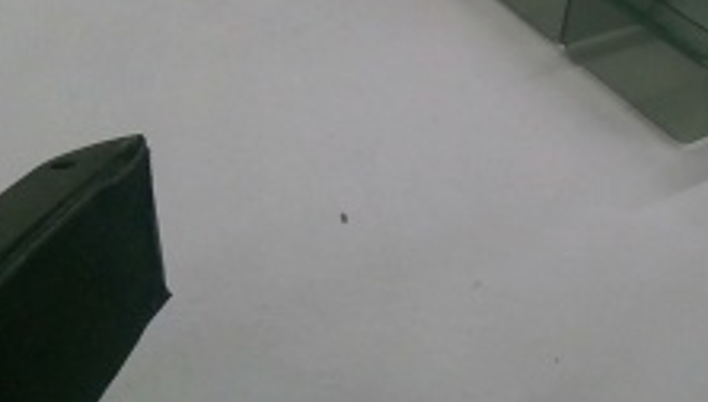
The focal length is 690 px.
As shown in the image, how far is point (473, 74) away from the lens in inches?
9.59

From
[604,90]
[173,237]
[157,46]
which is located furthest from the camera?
[157,46]

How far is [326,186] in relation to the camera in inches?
8.13

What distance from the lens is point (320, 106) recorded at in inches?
9.09

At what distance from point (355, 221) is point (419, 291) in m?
0.029

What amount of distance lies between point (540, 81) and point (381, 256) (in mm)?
98

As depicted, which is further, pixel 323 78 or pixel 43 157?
pixel 323 78

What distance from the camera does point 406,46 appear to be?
0.255 m

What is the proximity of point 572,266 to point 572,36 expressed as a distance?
0.098 metres

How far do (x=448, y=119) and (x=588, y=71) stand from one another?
6.0 cm

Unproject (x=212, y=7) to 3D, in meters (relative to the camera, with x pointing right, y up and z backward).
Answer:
(-0.055, 0.076, -0.273)

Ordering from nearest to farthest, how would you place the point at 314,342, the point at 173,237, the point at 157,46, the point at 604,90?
1. the point at 314,342
2. the point at 173,237
3. the point at 604,90
4. the point at 157,46

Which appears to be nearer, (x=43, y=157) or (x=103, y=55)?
(x=43, y=157)

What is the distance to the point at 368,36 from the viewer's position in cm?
26.0

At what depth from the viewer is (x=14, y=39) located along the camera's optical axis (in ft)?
0.846

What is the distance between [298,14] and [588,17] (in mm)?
111

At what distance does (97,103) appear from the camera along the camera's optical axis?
23.3cm

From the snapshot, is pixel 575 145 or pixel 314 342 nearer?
pixel 314 342

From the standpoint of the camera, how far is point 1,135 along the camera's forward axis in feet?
0.732

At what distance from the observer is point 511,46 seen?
0.836ft

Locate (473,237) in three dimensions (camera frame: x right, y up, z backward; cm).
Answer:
(3.4, -1.0, -19.2)

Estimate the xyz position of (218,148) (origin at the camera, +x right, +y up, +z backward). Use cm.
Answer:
(-4.1, 1.7, -21.8)

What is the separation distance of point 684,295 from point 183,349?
0.127 meters
